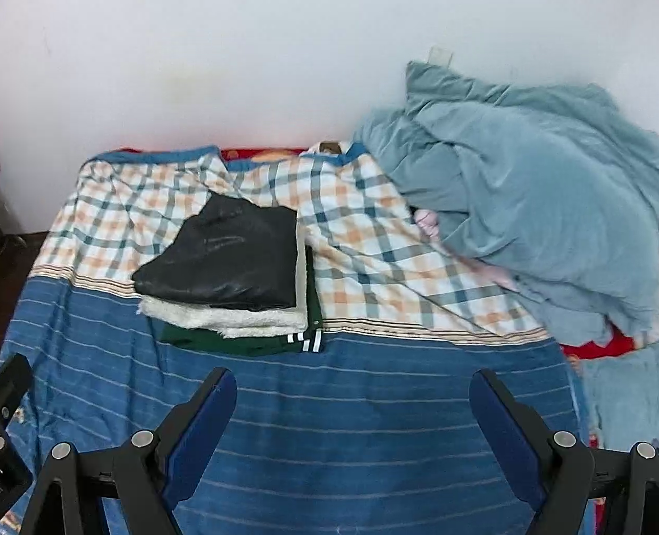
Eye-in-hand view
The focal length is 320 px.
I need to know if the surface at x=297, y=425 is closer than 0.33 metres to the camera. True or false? False.
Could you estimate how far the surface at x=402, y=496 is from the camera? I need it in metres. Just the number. 0.451
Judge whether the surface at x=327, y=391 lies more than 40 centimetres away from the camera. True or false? True.
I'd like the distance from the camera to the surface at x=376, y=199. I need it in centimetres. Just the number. 82.7
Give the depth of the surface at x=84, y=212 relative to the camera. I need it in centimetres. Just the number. 77.9
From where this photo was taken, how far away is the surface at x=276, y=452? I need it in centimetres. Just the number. 49.0
